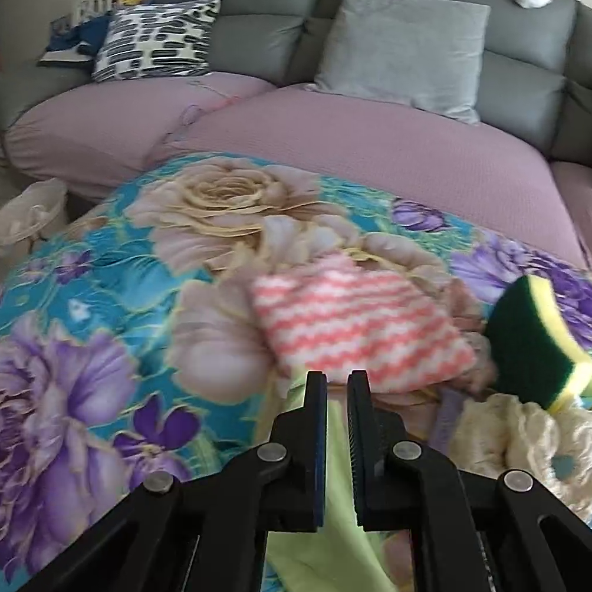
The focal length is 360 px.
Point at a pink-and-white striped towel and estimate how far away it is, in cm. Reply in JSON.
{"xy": [338, 318], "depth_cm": 25.8}
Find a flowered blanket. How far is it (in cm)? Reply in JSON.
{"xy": [118, 358], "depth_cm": 23.7}
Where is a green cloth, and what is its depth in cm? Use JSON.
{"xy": [334, 576], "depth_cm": 15.2}
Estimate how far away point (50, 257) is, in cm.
29.1
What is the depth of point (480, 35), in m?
0.702
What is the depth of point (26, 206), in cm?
66.4
